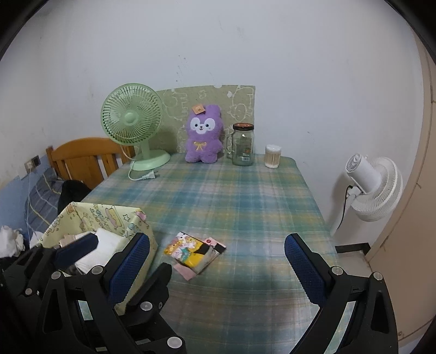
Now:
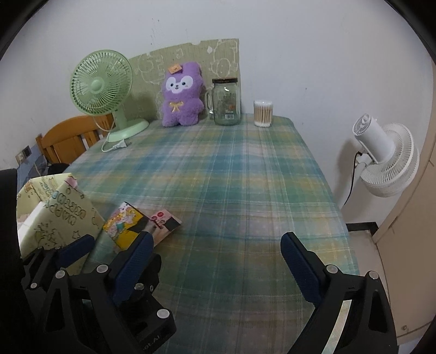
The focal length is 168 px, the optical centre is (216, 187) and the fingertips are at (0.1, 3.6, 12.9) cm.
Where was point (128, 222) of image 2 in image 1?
[190, 247]
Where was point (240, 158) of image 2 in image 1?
[259, 198]
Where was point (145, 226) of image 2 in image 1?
[207, 250]
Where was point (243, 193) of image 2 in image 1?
[264, 226]
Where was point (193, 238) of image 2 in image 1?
[235, 257]
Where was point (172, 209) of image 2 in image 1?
[215, 237]
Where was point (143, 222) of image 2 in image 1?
[204, 248]
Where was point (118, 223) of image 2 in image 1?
[182, 248]
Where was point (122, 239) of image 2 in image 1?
[191, 260]
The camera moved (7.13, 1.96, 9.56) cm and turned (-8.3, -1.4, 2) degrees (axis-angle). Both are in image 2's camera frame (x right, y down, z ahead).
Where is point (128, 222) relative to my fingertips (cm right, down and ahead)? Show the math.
In image 1: (190, 247)
Lens distortion: too large to triangulate
Depth by eye ≈ 17.4 cm
Right of the camera ≈ -10.4 cm
Down from the camera ≈ 4.1 cm
From the fingertips = (right, down, depth) − fingertips = (-10.4, 4.1, 17.4) − (0.1, 3.6, 12.9) = (-10.5, 0.5, 4.5) cm
Between the fingers? no
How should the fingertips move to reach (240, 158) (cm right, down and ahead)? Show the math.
In image 1: (259, 198)
Lens distortion: small
Corrected for the turn = (259, 198) rotated by (8.3, 1.4, -2) degrees = (263, 172)
Disparity in x = 263 − 240 = 23 px
Pixels from centre = 263 − 216 = 47 px
Depth = (focal length × move right − pixels from centre × move ahead) ÷ disparity = (168 × 7.13 − 47 × 9.56) ÷ 23 = (1197.84 − 449.32) ÷ 23 = 748.52 ÷ 23 = 32.5 cm
Right of the camera ≈ 4.7 cm
Down from the camera ≈ -5.8 cm
From the fingertips = (right, down, depth) − fingertips = (4.7, -5.8, 32.5) − (0.1, 3.6, 12.9) = (4.6, -9.4, 19.6) cm
Between the fingers? no
